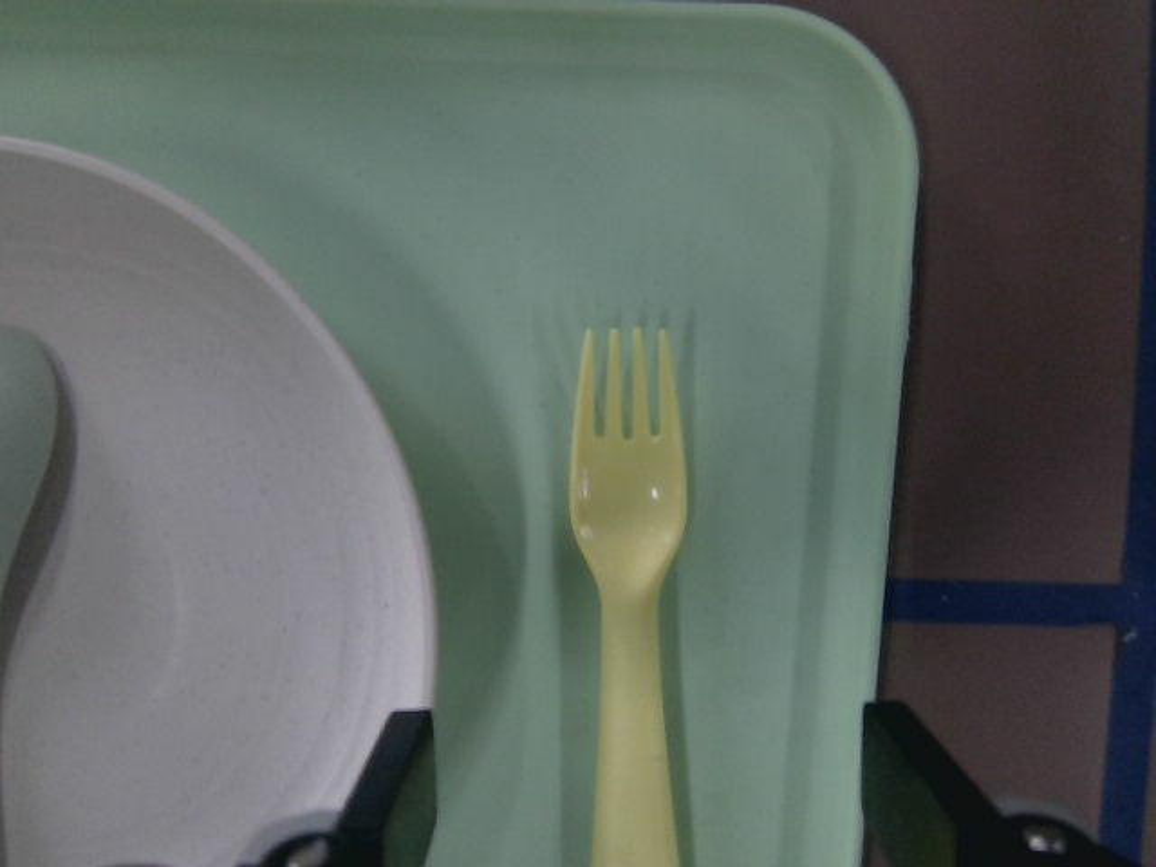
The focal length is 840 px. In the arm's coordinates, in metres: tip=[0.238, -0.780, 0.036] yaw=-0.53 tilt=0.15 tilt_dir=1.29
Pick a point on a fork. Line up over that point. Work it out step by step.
Fork: at (627, 477)
Where the gripper would land: (641, 699)
Offset right in the picture ≈ -0.002 m
Offset up in the picture ≈ 0.049 m
Picture right, in the arm's axes = (cos(yaw), sin(yaw)) = (cos(-0.53), sin(-0.53)) = (0.863, -0.506)
Picture up, in the arm's axes = (-sin(yaw), cos(yaw)) = (0.506, 0.863)
Move = offset right * picture right + offset up * picture up = -0.002 * (0.863, -0.506) + 0.049 * (0.506, 0.863) = (0.023, 0.043) m
Goal = tip + move = (0.238, -0.780) + (0.023, 0.043) = (0.261, -0.737) m
Length of the move = sqrt(0.023^2 + 0.043^2) = 0.049 m
Lined up already (within 0.02 m)? 0.049 >= 0.02, so no
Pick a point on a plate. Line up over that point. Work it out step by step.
Plate: at (223, 633)
Where the gripper would land: (641, 699)
Offset right in the picture ≈ -0.094 m
Offset up in the picture ≈ 0.016 m
Picture right, in the arm's axes = (cos(yaw), sin(yaw)) = (cos(-0.53), sin(-0.53)) = (0.863, -0.506)
Picture up, in the arm's axes = (-sin(yaw), cos(yaw)) = (0.506, 0.863)
Move = offset right * picture right + offset up * picture up = -0.094 * (0.863, -0.506) + 0.016 * (0.506, 0.863) = (-0.073, 0.061) m
Goal = tip + move = (0.238, -0.780) + (-0.073, 0.061) = (0.165, -0.719) m
Length of the move = sqrt((-0.073)^2 + 0.061^2) = 0.095 m
Lined up already (within 0.02 m)? 0.095 >= 0.02, so no
